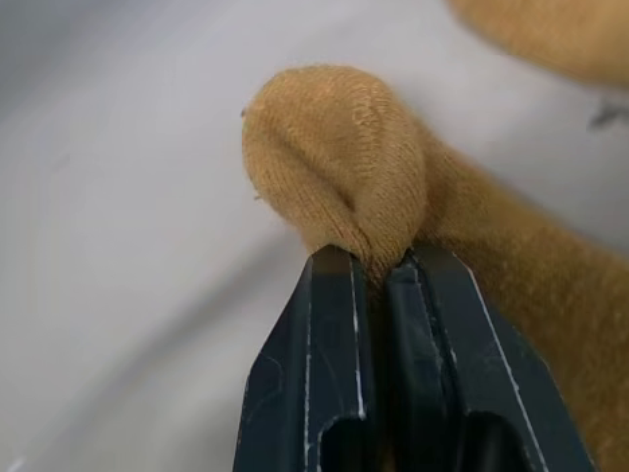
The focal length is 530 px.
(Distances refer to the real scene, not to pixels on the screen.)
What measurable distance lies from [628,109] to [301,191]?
0.065 meters

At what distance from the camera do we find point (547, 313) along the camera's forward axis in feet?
0.277

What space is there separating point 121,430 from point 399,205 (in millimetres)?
66

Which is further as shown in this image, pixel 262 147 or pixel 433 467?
pixel 262 147

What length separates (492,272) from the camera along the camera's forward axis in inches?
3.54

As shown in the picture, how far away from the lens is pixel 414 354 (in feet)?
0.212

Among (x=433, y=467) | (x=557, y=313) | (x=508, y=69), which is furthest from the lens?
(x=508, y=69)

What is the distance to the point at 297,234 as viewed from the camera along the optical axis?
99 mm

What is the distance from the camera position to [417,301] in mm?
71

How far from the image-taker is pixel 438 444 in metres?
0.061

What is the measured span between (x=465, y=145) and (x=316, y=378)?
62 mm

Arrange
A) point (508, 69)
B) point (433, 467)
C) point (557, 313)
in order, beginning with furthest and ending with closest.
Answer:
point (508, 69), point (557, 313), point (433, 467)

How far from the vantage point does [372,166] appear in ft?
0.313

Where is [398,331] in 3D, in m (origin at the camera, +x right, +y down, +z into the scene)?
(0.011, 0.012, 0.067)

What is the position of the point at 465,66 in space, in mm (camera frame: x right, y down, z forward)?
(34, -39, 118)

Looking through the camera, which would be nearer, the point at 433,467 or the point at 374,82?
the point at 433,467

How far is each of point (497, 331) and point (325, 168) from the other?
0.149 feet

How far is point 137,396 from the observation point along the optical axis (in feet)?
0.339

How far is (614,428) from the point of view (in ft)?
0.249

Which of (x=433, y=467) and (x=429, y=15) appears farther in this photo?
(x=429, y=15)

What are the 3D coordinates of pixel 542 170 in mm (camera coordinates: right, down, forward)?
(43, -13, 100)
